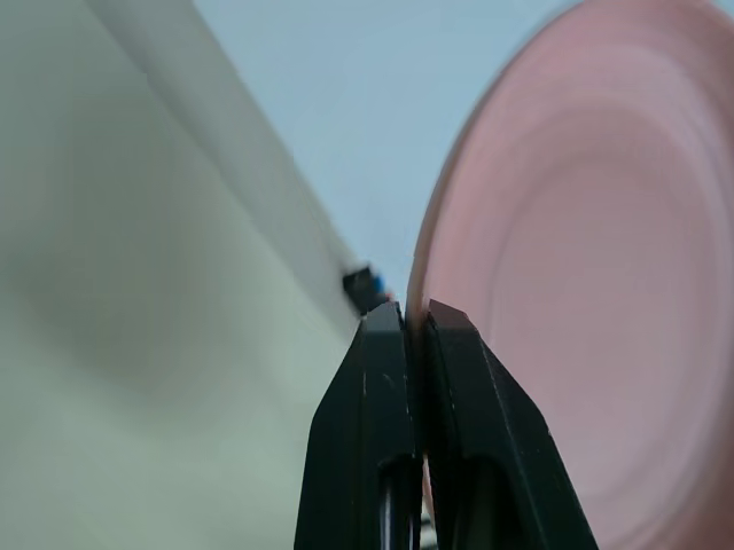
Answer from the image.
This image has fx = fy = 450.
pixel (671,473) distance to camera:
16.9cm
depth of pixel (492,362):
7.3cm
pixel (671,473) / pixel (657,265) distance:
7.9cm
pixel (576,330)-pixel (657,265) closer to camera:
Pixel (576,330)
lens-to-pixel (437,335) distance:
7.8cm
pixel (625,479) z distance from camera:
15.7cm
